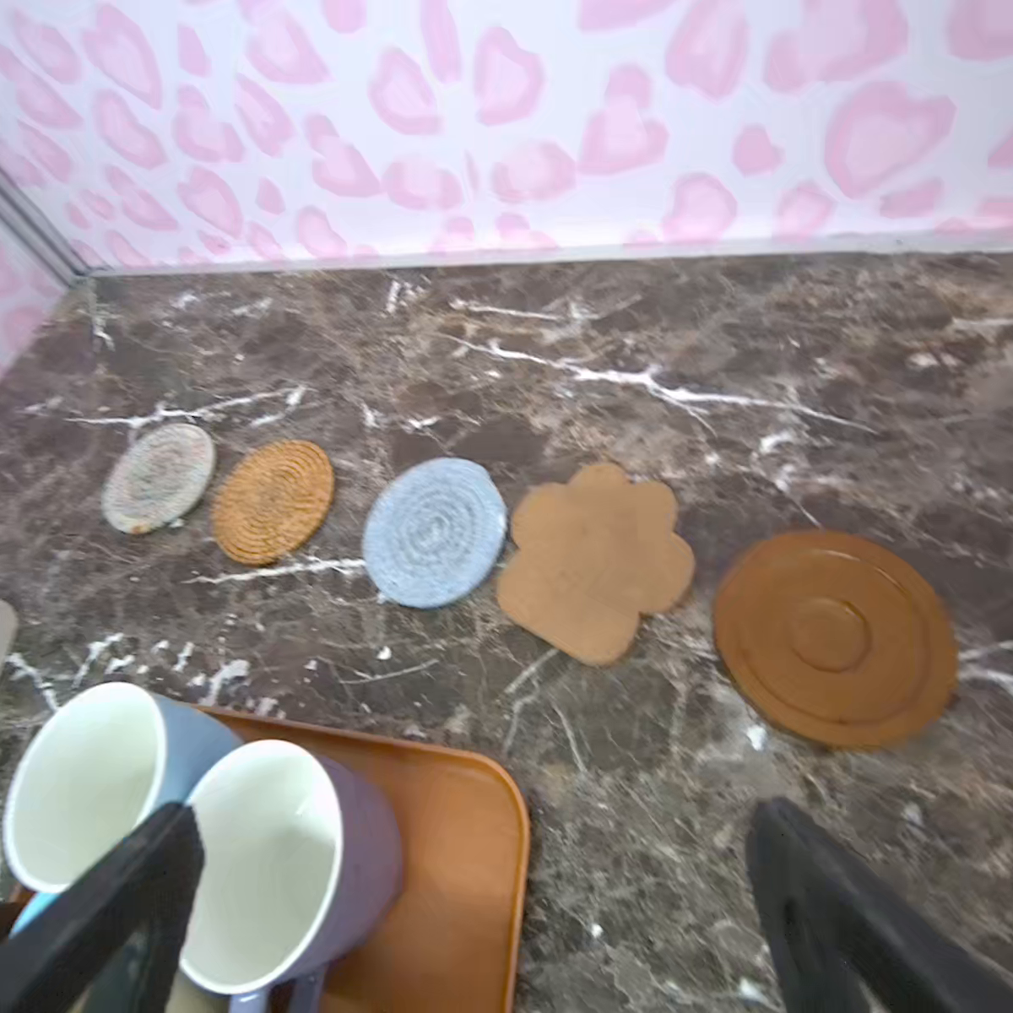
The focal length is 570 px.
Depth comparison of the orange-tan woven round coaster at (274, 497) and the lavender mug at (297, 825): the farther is the orange-tan woven round coaster.
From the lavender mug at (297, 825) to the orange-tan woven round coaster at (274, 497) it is 23.0 centimetres.
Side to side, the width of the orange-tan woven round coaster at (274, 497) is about 10.5 centimetres.
